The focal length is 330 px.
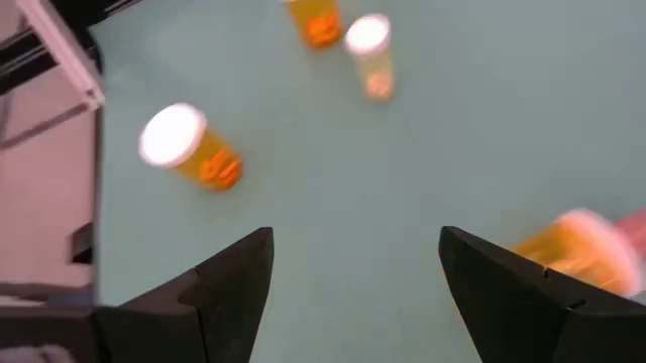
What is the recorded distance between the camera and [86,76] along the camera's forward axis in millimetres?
353

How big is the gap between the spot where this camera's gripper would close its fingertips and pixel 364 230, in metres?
0.118

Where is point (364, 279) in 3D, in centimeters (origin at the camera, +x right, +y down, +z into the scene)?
(2.6, 6.4, 21.4)

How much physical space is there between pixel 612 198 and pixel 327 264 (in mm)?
177

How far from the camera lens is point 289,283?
22.6cm

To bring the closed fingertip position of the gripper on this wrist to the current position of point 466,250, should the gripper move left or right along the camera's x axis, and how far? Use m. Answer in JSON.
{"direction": "right", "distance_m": 0.028}

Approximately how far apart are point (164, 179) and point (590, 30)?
1.156ft

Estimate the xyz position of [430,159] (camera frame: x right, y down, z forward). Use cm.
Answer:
(7.4, -1.6, 22.9)

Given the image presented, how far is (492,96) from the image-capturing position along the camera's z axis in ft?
0.761

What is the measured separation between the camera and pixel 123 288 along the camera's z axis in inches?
10.17

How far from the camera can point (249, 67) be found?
12.15 inches

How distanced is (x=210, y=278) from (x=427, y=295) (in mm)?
166

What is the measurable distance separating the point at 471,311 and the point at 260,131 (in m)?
0.228

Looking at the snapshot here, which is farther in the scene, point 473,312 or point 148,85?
point 148,85

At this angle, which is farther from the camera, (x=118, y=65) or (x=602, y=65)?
(x=118, y=65)

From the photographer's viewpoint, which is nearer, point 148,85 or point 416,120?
point 416,120

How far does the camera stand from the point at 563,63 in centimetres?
22.5

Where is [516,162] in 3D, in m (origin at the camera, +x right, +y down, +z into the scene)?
(0.125, -0.013, 0.212)

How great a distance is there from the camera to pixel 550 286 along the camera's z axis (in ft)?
0.211

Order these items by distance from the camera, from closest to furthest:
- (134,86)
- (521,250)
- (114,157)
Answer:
(521,250), (114,157), (134,86)

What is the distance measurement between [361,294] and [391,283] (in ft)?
0.067

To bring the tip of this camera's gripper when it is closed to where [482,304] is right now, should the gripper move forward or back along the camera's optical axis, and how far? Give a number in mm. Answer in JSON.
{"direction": "back", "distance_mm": 28}

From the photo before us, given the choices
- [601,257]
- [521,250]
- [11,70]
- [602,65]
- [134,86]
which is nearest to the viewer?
[601,257]

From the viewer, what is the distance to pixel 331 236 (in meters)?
0.230

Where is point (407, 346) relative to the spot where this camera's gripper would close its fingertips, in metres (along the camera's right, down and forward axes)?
(0.039, 0.079, 0.084)

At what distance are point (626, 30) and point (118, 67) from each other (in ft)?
1.516

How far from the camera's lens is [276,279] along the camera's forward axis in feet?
0.754
